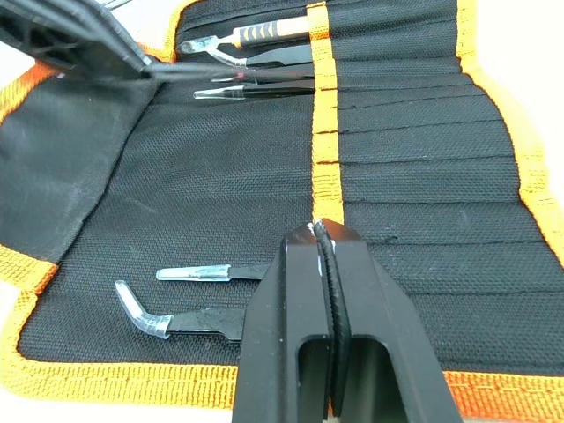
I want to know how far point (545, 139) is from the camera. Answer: Maybe 116 millimetres.
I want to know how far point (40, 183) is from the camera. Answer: Maybe 145 millimetres.
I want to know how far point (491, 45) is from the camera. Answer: Maybe 155 millimetres.
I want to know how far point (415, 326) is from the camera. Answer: Maybe 61 millimetres.
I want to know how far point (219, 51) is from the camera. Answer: Maybe 186 millimetres.
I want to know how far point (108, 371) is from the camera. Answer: Maybe 94 millimetres.
